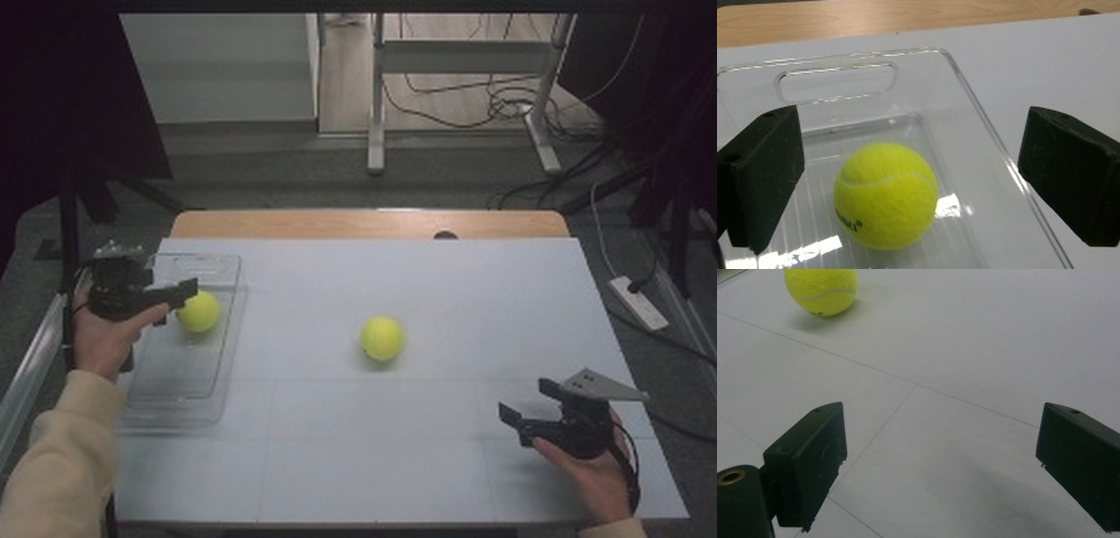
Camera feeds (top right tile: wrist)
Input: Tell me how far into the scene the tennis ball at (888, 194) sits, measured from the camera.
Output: 15 centimetres.
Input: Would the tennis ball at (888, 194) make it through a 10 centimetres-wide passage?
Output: Yes.
